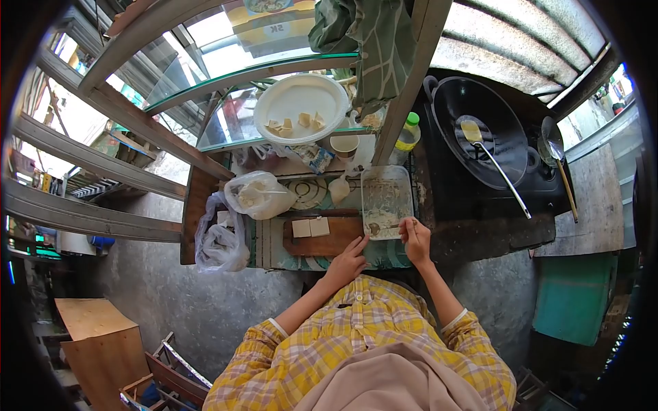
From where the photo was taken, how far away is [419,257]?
408 mm

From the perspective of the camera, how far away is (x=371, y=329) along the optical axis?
260mm

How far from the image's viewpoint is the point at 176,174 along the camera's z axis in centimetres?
155.1

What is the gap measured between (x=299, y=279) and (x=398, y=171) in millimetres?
1002

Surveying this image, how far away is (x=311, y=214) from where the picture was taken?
0.612 metres

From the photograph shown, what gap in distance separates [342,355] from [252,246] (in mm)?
473

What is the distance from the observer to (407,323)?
0.869ft

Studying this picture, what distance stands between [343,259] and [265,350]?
0.264 meters

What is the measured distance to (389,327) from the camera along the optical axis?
260mm

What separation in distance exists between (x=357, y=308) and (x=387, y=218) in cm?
33.0

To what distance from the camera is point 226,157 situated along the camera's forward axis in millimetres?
685

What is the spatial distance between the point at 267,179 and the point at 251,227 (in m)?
0.181

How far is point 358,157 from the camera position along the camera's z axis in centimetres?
61.1

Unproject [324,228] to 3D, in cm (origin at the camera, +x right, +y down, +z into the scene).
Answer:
(-1.5, 7.5, 59.8)

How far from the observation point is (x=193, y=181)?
0.517 m

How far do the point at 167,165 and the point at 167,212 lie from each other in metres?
0.461

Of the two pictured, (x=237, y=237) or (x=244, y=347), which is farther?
(x=237, y=237)

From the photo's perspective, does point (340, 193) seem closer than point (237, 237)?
No

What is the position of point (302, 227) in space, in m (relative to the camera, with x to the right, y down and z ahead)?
(-0.078, 0.072, 0.600)

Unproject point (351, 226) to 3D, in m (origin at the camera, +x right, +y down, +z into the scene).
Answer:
(0.061, 0.070, 0.598)

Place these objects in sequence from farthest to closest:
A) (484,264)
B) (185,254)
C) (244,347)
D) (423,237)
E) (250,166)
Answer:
1. (484,264)
2. (250,166)
3. (185,254)
4. (423,237)
5. (244,347)

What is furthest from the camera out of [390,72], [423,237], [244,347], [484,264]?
[484,264]
